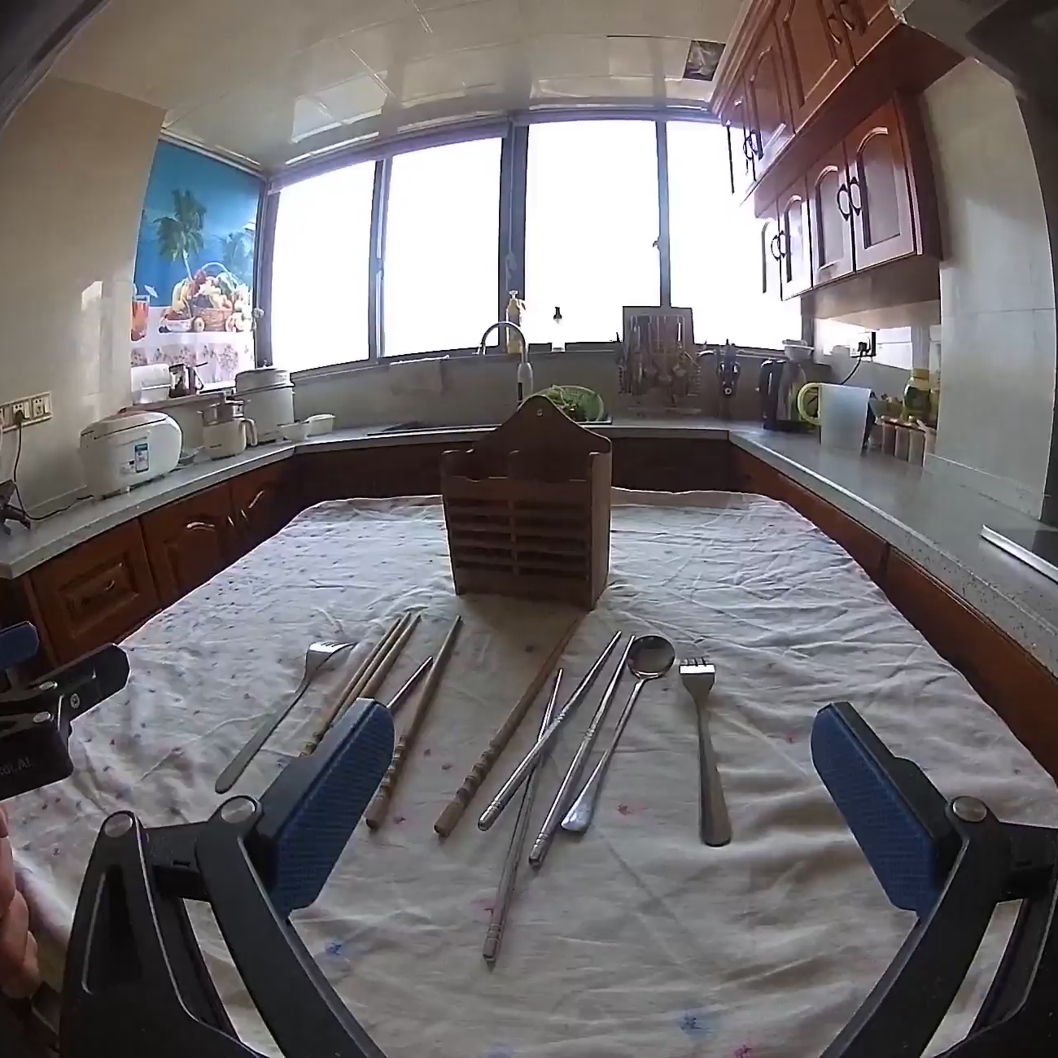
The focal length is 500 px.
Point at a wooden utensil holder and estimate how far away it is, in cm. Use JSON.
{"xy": [528, 497], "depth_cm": 43.1}
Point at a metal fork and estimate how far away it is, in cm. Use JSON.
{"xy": [695, 670], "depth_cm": 32.8}
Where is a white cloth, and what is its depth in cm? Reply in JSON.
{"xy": [645, 938], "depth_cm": 15.9}
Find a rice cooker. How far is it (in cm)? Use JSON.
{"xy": [265, 391], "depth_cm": 156.5}
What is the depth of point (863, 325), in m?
1.501
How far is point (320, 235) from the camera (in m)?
1.827
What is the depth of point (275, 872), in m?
0.052
